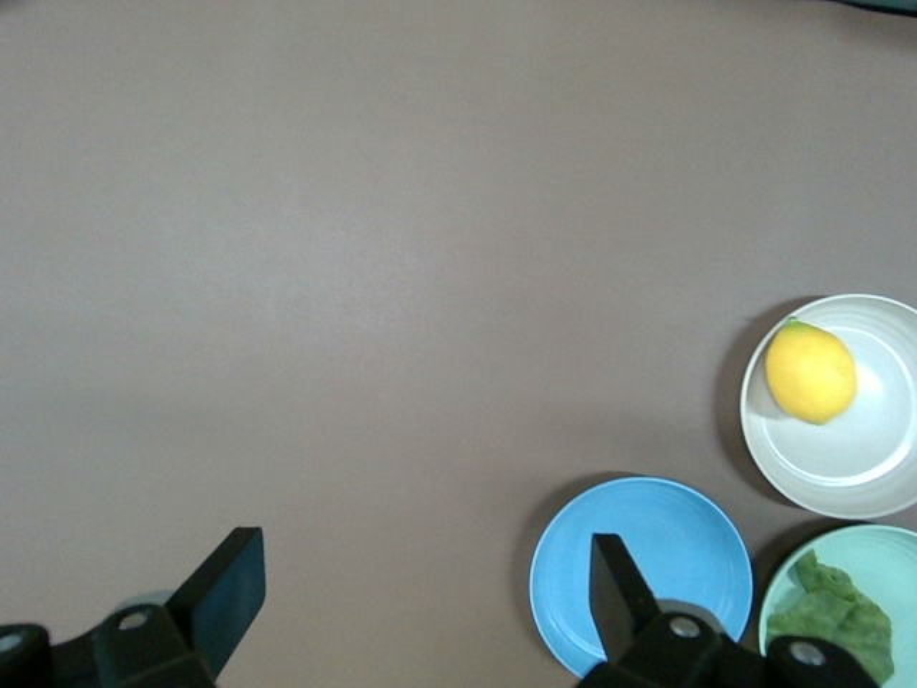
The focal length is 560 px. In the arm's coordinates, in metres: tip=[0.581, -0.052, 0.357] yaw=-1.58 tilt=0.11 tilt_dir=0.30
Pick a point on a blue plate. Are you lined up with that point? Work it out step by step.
Blue plate: at (685, 545)
Where the gripper would land: (466, 423)
Offset right in the image ≈ 0.199 m
Offset up in the image ≈ -0.114 m
Image right, in the arm's axes = (cos(yaw), sin(yaw)) = (cos(-1.58), sin(-1.58)) = (-0.009, -1.000)
Image up, in the arm's axes = (-sin(yaw), cos(yaw)) = (1.000, -0.009)
Move = offset right × image right + offset up × image up = 0.199 × (-0.009, -1.000) + (-0.114) × (1.000, -0.009) = (-0.116, -0.198) m
Goal = tip + move = (0.581, -0.052) + (-0.116, -0.198) = (0.465, -0.250) m
Distance to move = √((-0.116)² + (-0.198)²) = 0.229 m
Lined up (within 0.02 m)? 0.229 ≥ 0.02, so no
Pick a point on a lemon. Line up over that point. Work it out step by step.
Lemon: at (810, 366)
Where the gripper would land: (466, 423)
Offset right in the image ≈ 0.283 m
Offset up in the image ≈ 0.049 m
Image right, in the arm's axes = (cos(yaw), sin(yaw)) = (cos(-1.58), sin(-1.58)) = (-0.009, -1.000)
Image up, in the arm's axes = (-sin(yaw), cos(yaw)) = (1.000, -0.009)
Move = offset right × image right + offset up × image up = 0.283 × (-0.009, -1.000) + 0.049 × (1.000, -0.009) = (0.046, -0.283) m
Goal = tip + move = (0.581, -0.052) + (0.046, -0.283) = (0.627, -0.335) m
Distance to move = √(0.046² + (-0.283)²) = 0.287 m
Lined up already (within 0.02 m)? 0.287 ≥ 0.02, so no
